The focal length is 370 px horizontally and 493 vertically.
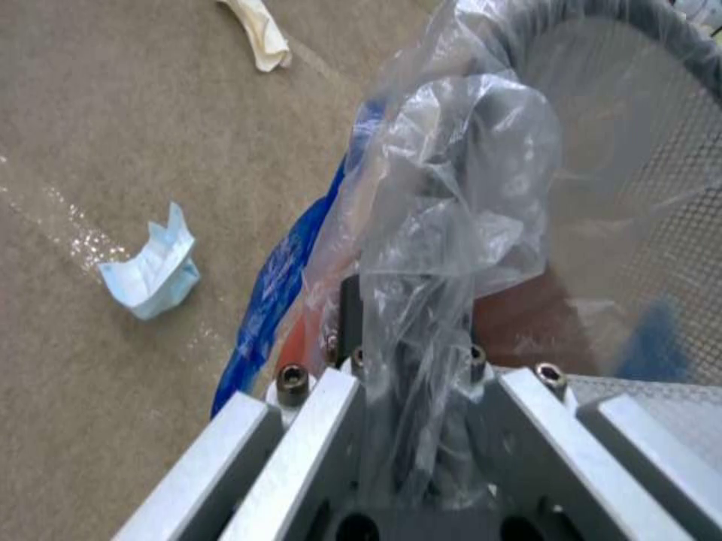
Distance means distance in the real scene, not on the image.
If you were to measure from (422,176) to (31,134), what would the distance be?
59.2 cm

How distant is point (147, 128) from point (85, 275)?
0.213m

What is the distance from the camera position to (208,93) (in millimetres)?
630

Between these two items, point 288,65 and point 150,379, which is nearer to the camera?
point 150,379

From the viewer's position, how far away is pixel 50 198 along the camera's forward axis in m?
0.439

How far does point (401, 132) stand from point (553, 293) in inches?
5.79

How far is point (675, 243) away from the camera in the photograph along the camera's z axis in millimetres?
181

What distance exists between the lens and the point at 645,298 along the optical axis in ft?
0.651

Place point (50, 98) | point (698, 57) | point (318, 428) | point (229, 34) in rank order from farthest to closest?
point (229, 34) > point (50, 98) > point (698, 57) > point (318, 428)

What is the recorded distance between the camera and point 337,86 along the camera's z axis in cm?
78.5

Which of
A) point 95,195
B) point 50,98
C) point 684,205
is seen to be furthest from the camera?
point 50,98

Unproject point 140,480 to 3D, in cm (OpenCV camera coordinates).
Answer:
(-20.6, 14.7, 33.7)

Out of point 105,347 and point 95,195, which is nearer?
point 105,347

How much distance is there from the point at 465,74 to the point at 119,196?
1.667ft

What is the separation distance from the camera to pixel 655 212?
178 mm

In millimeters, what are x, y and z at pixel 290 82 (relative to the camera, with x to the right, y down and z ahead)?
(-142, -282, 731)

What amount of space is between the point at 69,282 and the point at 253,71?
444 mm

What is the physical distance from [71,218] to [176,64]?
0.992 feet

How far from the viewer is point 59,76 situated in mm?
536

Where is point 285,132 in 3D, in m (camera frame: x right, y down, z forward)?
(-0.135, -0.184, 0.650)

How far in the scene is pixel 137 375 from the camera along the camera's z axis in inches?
14.89

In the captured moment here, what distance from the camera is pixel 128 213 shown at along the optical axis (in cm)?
46.6

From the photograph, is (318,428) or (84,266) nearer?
(318,428)
